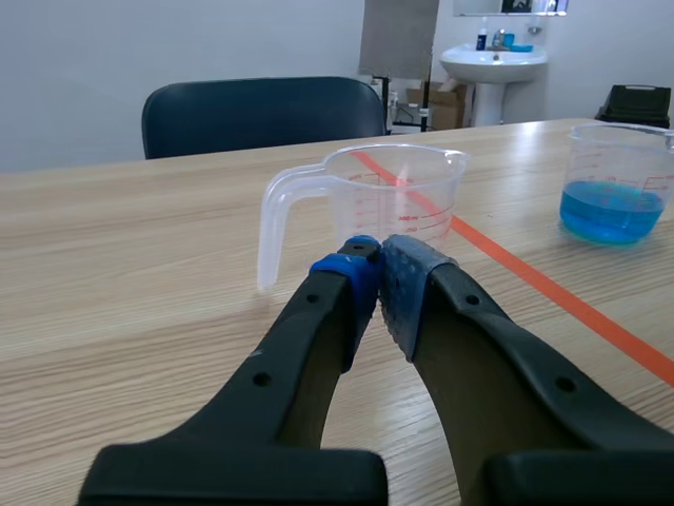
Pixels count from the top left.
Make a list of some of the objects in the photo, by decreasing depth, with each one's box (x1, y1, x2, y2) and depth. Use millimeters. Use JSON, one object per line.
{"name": "cardboard box", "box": [407, 82, 467, 130], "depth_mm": 2255}
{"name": "white pedestal sink", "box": [440, 44, 548, 126], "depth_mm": 2020}
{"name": "dark blue chair", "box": [142, 77, 385, 159], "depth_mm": 698}
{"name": "clear plastic measuring cup", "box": [560, 123, 674, 244], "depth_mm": 332}
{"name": "red tape strip", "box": [353, 152, 674, 387], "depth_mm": 256}
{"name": "clear plastic measuring cup", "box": [258, 143, 469, 289], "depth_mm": 247}

